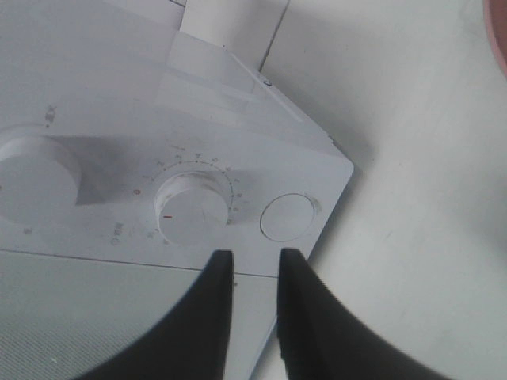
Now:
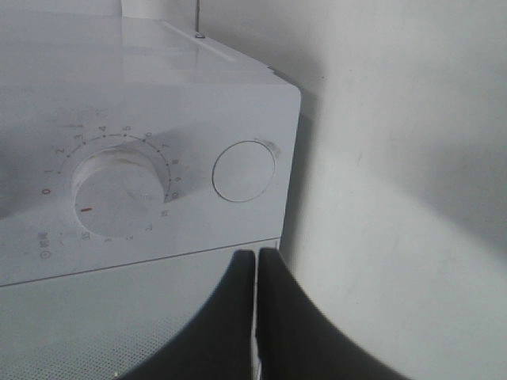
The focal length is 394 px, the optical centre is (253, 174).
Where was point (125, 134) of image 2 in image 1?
[212, 165]
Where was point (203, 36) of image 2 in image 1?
[270, 84]
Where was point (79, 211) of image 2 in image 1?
[162, 217]
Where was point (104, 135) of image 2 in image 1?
[196, 161]
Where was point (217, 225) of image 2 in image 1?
[251, 254]
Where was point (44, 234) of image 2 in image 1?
[121, 225]
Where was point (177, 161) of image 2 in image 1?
[240, 195]
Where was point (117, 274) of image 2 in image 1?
[160, 272]
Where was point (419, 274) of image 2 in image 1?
[416, 346]
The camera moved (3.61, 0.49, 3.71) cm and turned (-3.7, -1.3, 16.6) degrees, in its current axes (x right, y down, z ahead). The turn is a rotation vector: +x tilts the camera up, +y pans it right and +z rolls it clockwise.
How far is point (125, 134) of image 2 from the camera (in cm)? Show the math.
Same point in image 1: (212, 165)
Lens distortion: small
With the camera's turn undone = (212, 165) rotated by (3.7, 1.3, -16.6) degrees = (216, 151)
Shift in x = 216 - 125 = 91 px
Pixels from centre = 216 - 253 = -37 px
Depth = (focal length · move right - pixels from centre · move ahead) / shift = (394 · 3.61 - (-37) · 3.71) / 91 = (1422.34 - (-137.27)) / 91 = 1559.61 / 91 = 17.1 cm
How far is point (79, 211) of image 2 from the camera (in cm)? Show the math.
Same point in image 1: (162, 217)
Lens distortion: small
With the camera's turn undone = (162, 217) rotated by (3.7, 1.3, -16.6) degrees = (184, 214)
Shift in x = 184 - 79 = 105 px
Pixels from centre = 184 - 253 = -69 px
Depth = (focal length · move right - pixels from centre · move ahead) / shift = (394 · 3.61 - (-69) · 3.71) / 105 = (1422.34 - (-255.99)) / 105 = 1678.33 / 105 = 16.0 cm
